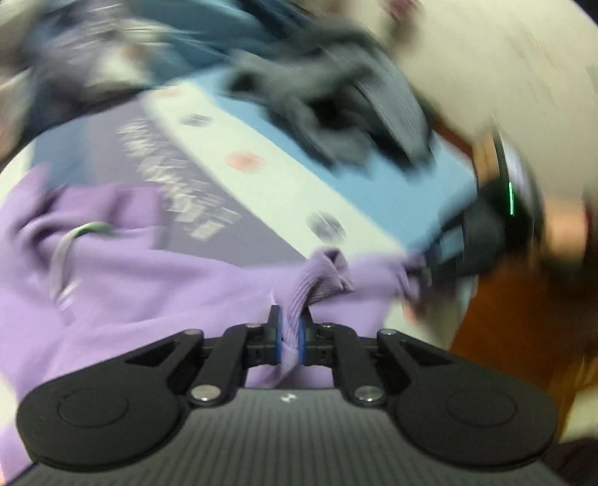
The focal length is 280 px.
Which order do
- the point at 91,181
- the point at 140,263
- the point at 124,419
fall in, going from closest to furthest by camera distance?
the point at 124,419 → the point at 140,263 → the point at 91,181

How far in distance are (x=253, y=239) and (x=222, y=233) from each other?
34 millimetres

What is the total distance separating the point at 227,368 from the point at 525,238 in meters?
0.259

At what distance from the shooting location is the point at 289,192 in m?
0.335

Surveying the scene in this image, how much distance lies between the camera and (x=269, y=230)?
30.2 centimetres

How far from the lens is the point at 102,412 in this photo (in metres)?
0.044

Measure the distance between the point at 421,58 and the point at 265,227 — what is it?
1.917 meters

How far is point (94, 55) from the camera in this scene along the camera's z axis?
341mm

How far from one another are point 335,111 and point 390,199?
0.537ft

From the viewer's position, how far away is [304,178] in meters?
0.352

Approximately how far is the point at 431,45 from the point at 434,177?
64.72 inches

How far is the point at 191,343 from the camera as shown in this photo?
8.1 centimetres

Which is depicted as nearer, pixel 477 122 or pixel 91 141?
pixel 91 141

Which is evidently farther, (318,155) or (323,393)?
(318,155)

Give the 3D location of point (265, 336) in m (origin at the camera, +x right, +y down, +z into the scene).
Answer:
(-0.009, 0.034, 0.098)

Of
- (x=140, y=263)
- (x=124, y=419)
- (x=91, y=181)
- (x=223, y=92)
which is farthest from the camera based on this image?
(x=223, y=92)

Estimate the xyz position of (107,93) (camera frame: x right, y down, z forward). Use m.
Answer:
(-0.389, -0.323, 0.430)

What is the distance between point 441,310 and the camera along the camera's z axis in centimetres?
28.4

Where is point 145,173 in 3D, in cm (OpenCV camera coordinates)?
(-19.3, -9.6, 32.6)

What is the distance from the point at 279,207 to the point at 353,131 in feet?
0.603

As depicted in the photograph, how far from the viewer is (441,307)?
0.286 metres

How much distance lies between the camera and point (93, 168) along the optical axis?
322mm

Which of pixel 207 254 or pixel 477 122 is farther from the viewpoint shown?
pixel 477 122
